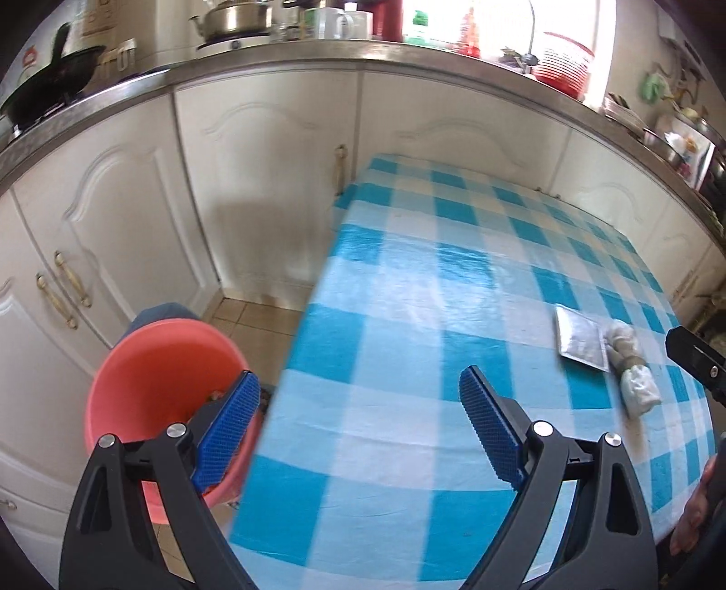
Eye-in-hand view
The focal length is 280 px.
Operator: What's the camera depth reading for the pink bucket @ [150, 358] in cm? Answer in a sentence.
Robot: From the viewpoint of this photo, the pink bucket @ [150, 358] is 27.1 cm away.
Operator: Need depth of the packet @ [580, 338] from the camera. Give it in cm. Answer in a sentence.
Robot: Judging by eye, the packet @ [580, 338] is 18.6 cm from the camera.
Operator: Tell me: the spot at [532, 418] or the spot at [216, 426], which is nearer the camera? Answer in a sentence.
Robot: Between the spot at [532, 418] and the spot at [216, 426], the one more in the foreground is the spot at [216, 426].
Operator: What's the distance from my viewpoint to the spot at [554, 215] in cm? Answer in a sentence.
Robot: The distance between the lens and the spot at [554, 215] is 38.5 cm.
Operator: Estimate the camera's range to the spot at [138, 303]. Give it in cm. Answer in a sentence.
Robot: The distance from the camera to the spot at [138, 303] is 48.0 cm.
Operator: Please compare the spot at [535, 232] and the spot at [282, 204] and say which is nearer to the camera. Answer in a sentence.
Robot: Of the spot at [282, 204] and the spot at [535, 232], the one nearer the lens is the spot at [535, 232].
